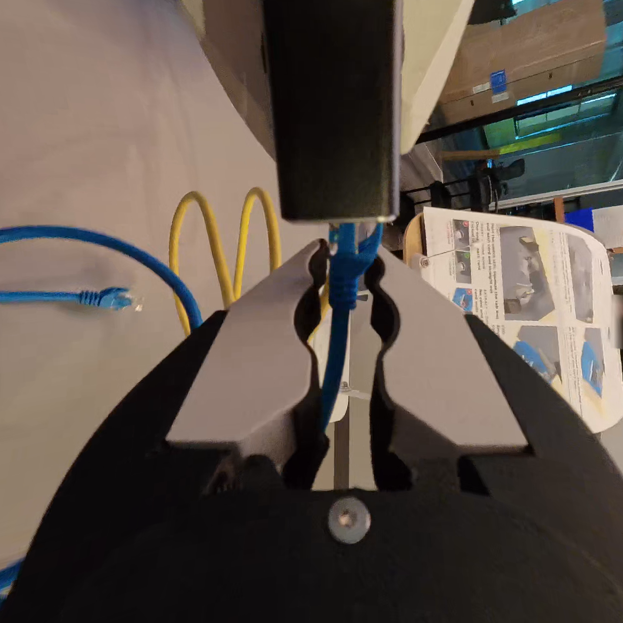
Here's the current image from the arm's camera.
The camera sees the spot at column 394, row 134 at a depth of seventy millimetres.
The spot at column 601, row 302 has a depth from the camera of four hundred ninety-three millimetres.
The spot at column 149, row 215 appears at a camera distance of three hundred fifteen millimetres.
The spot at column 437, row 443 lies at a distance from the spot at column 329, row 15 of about eighty-three millimetres.
